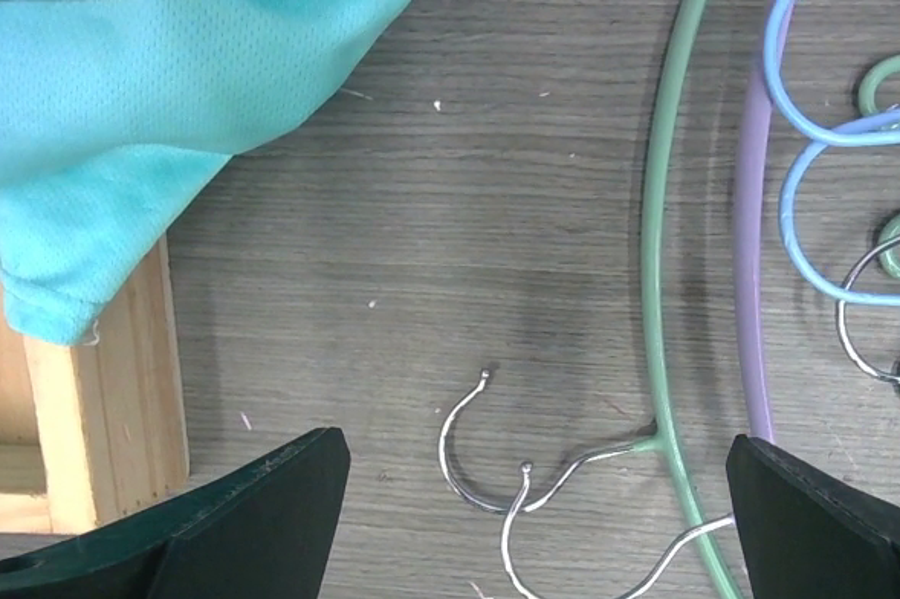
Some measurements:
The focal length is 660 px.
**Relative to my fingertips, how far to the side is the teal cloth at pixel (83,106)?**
Just about 9.8 centimetres to the left.

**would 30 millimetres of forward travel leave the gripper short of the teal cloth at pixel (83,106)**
Yep.

